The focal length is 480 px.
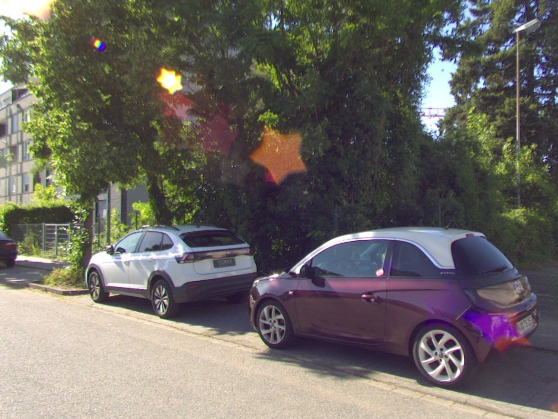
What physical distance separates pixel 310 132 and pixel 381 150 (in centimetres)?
190

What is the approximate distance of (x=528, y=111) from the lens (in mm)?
25493

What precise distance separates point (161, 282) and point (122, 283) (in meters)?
1.00

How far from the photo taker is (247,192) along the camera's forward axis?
41.0 ft

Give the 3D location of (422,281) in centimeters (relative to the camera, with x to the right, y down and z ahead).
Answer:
(143, 70, 461)

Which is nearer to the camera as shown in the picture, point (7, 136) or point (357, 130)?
point (357, 130)

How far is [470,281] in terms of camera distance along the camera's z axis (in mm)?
4293

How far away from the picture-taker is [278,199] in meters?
11.9

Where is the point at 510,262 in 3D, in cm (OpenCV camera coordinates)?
(247, 55, 485)

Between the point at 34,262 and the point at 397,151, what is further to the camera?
the point at 34,262

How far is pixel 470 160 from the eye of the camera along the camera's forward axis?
15028mm

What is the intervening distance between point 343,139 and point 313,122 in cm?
92

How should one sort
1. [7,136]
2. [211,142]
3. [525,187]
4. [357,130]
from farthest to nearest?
[7,136]
[525,187]
[211,142]
[357,130]

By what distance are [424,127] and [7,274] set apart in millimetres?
14955

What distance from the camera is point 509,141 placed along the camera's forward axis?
87.0ft

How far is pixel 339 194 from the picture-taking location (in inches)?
436

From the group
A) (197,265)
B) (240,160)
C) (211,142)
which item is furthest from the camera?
(211,142)

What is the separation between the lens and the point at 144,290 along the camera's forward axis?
8.53 metres

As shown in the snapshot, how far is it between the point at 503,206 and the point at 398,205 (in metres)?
4.29

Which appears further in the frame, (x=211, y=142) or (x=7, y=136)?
(x=7, y=136)

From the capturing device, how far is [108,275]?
9.45 metres

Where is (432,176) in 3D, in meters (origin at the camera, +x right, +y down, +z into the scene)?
(5.04, -1.05, 15.23)

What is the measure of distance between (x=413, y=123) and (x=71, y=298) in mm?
9440
